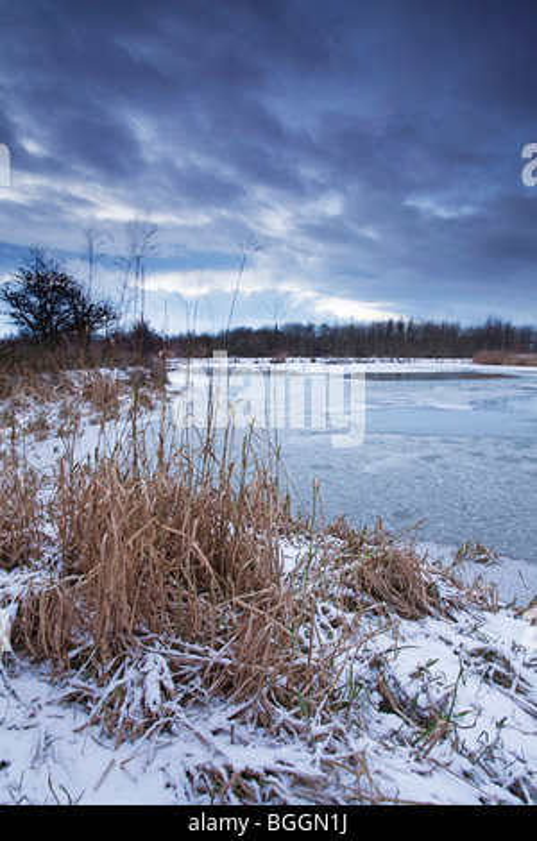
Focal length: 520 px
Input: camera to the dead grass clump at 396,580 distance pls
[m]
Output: Maybe 2.49 meters.
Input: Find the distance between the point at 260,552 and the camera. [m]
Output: Close to 2.25 meters.
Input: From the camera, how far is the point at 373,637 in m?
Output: Close to 2.16 meters.
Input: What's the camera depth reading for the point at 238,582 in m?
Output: 2.18 meters or so.
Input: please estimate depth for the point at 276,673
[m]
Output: It's 1.91 meters away.
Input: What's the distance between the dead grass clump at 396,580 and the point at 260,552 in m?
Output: Just about 0.72 meters.
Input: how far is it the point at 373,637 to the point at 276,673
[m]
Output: 0.48 meters
